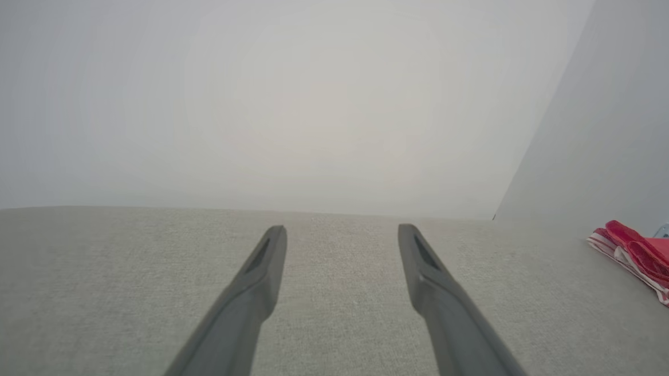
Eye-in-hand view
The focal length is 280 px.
The distance between the camera and the bare counter at 95,285 comes out to 236 millimeters.
The offset in depth of the point at 282,186 relative to the wall at 266,103 is 77 millimeters.
Looking through the camera, the point at 61,316 is about 209 millimeters away.
Seen from the camera, the point at 170,288 lies at a depth of 240 millimeters.
Between the point at 355,286 and the point at 46,71, the lens is nearest to the point at 355,286.
The distance between the lens and the point at 613,250 is 357 millimeters.
In this image, the depth of the point at 280,202 is roughly 552 millimeters.
Between the bare counter at 95,285 and the wall at 266,103, the distance is 328 millimeters.
